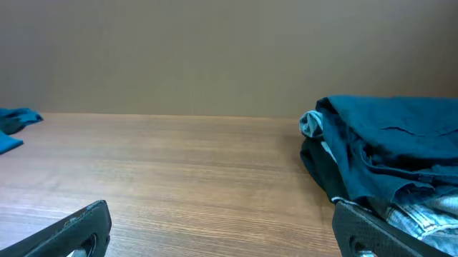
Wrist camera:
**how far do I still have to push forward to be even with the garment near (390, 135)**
8.0 in

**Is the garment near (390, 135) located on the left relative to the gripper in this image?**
no

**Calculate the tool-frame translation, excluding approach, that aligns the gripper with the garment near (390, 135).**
8.5 in to the right and 2.6 in down

